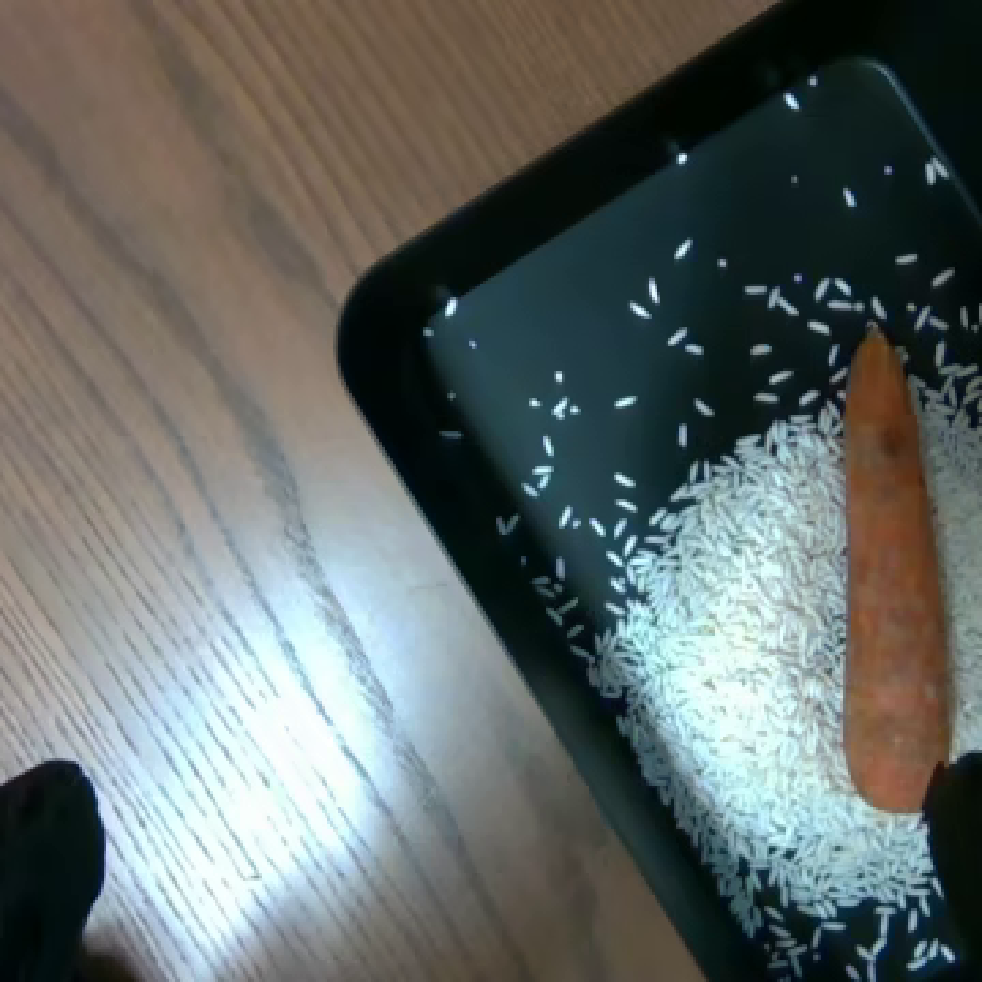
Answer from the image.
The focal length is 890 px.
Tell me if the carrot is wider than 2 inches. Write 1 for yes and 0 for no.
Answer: 0
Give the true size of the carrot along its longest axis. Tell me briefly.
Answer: It comes to about 4.8 inches.
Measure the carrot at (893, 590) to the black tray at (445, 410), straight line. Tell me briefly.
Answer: About 5.3 inches apart.
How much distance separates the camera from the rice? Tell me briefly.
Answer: Roughly 10.2 inches.
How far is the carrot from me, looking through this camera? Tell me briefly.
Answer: The depth is 9.2 inches.
